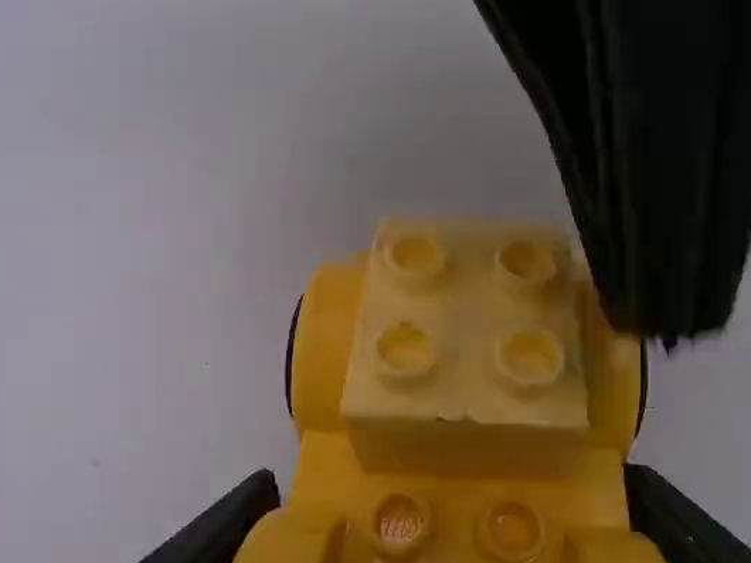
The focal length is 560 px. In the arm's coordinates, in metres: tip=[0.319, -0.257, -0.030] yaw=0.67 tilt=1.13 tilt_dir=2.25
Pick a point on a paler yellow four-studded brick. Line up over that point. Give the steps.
Paler yellow four-studded brick: at (465, 315)
Going straight down, the gripper lands at: (451, 499)
Gap right in the image ≈ 0.002 m
Gap up in the image ≈ 0.014 m
Image right, in the arm's axes = (cos(yaw), sin(yaw)) = (cos(0.67), sin(0.67)) = (0.784, 0.621)
Image up, in the arm's axes = (-sin(yaw), cos(yaw)) = (-0.621, 0.784)
Move = gap right · image right + gap up · image up = 0.002 · (0.784, 0.621) + 0.014 · (-0.621, 0.784) = (-0.007, 0.012) m
Target = tip + move = (0.319, -0.257) + (-0.007, 0.012) = (0.312, -0.245) m
Distance to move = √((-0.007)² + 0.012²) = 0.014 m
Lined up before the move (within 0.02 m)? 0.014 < 0.02, so yes
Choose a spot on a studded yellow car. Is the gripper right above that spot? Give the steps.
Studded yellow car: at (456, 485)
Going straight down, the gripper lands at: (451, 499)
Gap right in the image ≈ 0.001 m
Gap up in the image ≈ -0.003 m
Image right, in the arm's axes = (cos(yaw), sin(yaw)) = (cos(0.67), sin(0.67)) = (0.784, 0.621)
Image up, in the arm's axes = (-sin(yaw), cos(yaw)) = (-0.621, 0.784)
Move = gap right · image right + gap up · image up = 0.001 · (0.784, 0.621) + (-0.003) · (-0.621, 0.784) = (0.003, -0.002) m
Target = tip + move = (0.319, -0.257) + (0.003, -0.002) = (0.322, -0.259) m
Distance to move = √(0.003² + (-0.002)²) = 0.004 m
Lined up (within 0.02 m)? 0.004 < 0.02, so yes
